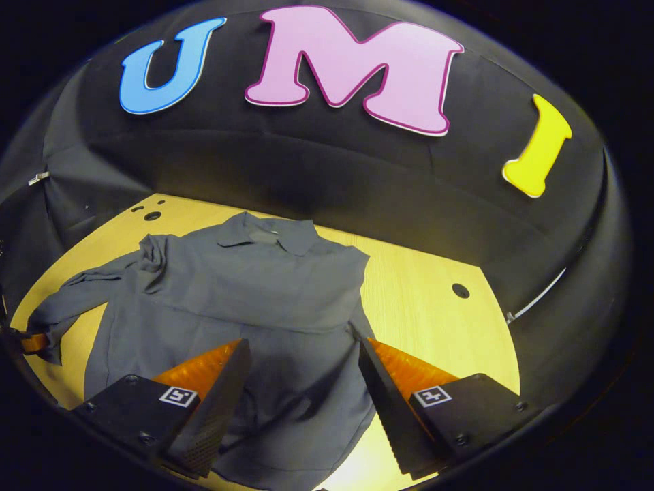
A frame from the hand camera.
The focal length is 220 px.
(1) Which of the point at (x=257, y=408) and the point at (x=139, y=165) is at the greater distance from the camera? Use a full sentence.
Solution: Comparing how far the point at (x=257, y=408) and the point at (x=139, y=165) are from the camera, the farther is the point at (x=139, y=165).
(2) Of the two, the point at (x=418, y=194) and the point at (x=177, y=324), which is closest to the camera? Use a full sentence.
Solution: Looking at the point at (x=418, y=194) and the point at (x=177, y=324), the camera sits closer to the point at (x=177, y=324).
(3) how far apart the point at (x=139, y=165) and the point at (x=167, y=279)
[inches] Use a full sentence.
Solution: From the point at (x=139, y=165) to the point at (x=167, y=279) it is 17.3 inches.
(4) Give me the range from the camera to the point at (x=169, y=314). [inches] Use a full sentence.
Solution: Measured from the camera, the point at (x=169, y=314) is 9.7 inches away.
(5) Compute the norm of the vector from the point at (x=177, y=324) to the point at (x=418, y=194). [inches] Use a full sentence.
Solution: The distance of the point at (x=177, y=324) from the point at (x=418, y=194) is about 20.1 inches.
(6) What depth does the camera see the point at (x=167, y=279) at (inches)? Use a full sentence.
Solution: In this image, the depth of the point at (x=167, y=279) is roughly 11.5 inches.
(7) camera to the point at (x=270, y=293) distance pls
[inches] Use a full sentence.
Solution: In camera coordinates, the point at (x=270, y=293) has a depth of 13.0 inches.
